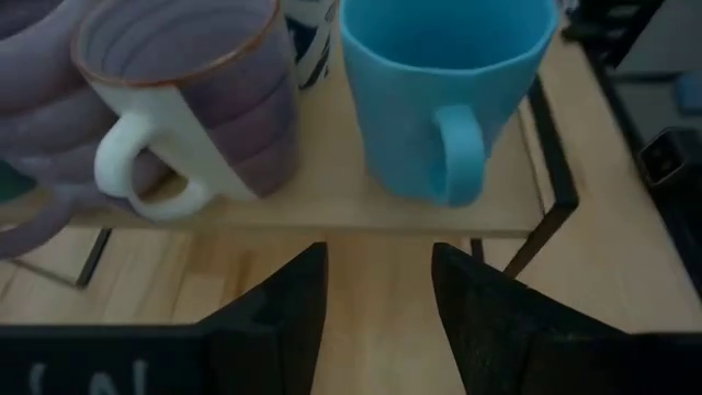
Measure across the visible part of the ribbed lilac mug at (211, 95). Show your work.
True span ≈ 7.4 cm
Opposite edges: (117, 114), (294, 80)
Apparent span = √((294 − 117)² + (114 − 80)²) = 180 px
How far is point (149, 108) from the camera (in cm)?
13.3
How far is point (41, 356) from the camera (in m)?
0.034
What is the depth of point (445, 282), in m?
0.094
